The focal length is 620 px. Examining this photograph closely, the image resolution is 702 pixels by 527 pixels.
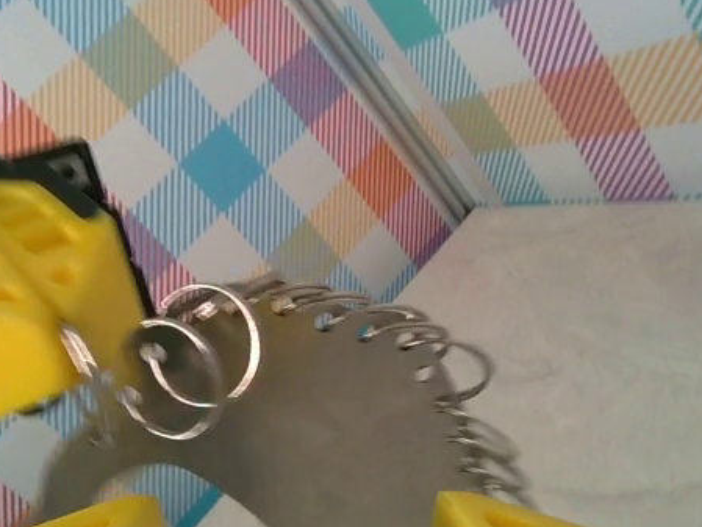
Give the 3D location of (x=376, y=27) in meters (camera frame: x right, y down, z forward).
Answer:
(0.031, -0.312, 0.835)

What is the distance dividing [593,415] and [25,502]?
0.66 meters

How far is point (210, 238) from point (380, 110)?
1.035 feet

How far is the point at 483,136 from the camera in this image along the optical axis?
0.85 m

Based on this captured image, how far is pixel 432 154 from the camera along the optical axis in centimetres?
94.5

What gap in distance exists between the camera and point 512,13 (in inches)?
26.40

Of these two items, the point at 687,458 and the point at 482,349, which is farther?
the point at 482,349

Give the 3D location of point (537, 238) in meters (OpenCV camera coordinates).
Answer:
(0.226, -0.030, 0.784)

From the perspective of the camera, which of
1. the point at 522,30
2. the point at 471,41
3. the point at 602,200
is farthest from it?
the point at 602,200

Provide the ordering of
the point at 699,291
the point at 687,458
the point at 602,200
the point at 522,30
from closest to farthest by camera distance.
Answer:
the point at 687,458, the point at 699,291, the point at 522,30, the point at 602,200

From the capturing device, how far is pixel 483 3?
2.253 feet

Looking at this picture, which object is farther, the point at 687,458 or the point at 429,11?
the point at 429,11

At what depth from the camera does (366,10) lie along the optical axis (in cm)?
82.0

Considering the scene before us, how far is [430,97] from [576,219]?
0.841 feet

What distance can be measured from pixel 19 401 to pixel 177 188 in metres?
0.71

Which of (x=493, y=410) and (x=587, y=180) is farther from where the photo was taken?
(x=587, y=180)

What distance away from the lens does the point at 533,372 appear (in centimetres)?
61.1

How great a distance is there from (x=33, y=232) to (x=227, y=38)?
749mm

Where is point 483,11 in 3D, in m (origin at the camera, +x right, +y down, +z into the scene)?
(0.142, -0.272, 0.696)

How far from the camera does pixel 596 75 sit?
0.66m

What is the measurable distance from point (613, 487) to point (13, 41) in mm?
757

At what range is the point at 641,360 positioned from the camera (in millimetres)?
545

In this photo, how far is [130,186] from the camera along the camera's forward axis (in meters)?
0.76
